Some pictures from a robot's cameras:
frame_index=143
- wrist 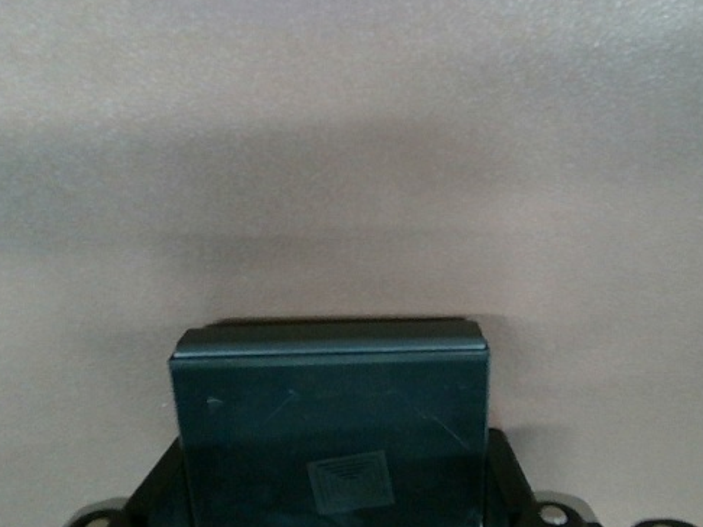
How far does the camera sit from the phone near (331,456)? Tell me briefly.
Roughly 13.4cm.

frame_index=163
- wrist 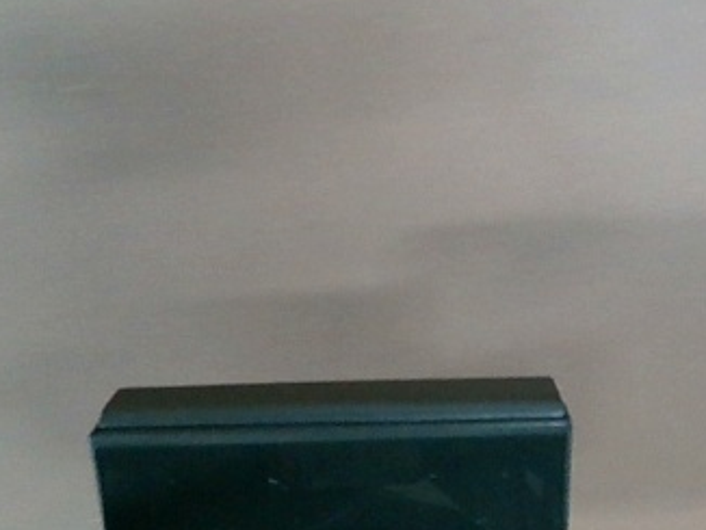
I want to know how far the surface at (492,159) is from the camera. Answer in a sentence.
The camera is 19.0cm from the surface at (492,159).

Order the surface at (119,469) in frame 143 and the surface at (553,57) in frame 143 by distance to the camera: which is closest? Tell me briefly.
Going with the surface at (553,57) in frame 143.

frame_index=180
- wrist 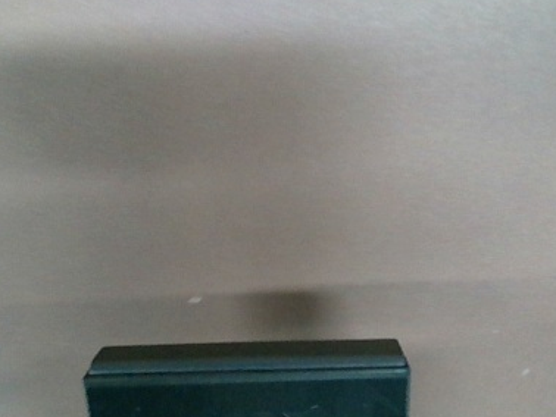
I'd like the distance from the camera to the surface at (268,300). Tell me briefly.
Around 17.3cm.

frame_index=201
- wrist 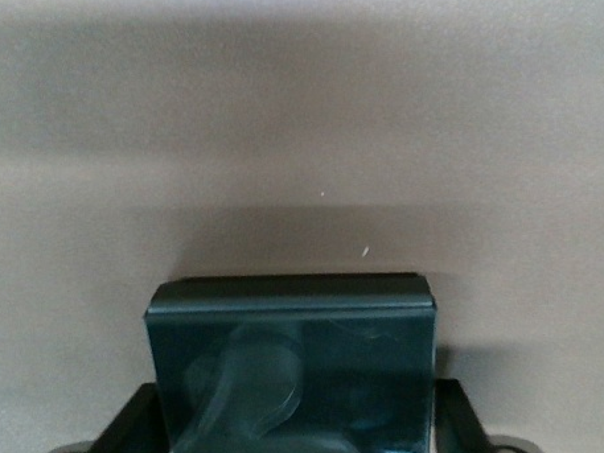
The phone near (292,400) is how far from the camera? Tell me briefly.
Estimated at 13.3cm.

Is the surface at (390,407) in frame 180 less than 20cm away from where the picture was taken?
Yes

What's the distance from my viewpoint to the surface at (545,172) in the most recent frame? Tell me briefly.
12.1cm, roughly.

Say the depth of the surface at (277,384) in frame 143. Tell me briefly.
Estimated at 12.9cm.

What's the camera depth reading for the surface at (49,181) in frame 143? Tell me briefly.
About 13.5cm from the camera.

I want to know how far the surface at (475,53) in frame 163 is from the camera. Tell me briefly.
Around 18.1cm.

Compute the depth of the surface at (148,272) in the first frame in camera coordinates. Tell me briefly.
About 14.1cm from the camera.

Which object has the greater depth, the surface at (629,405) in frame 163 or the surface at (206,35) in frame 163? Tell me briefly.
the surface at (629,405) in frame 163

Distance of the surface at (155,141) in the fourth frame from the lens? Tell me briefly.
Depth: 12.4cm.

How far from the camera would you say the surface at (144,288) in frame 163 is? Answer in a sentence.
It's about 20.8cm away.

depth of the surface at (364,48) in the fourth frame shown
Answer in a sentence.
Its depth is about 11.2cm.

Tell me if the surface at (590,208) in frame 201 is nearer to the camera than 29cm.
Yes

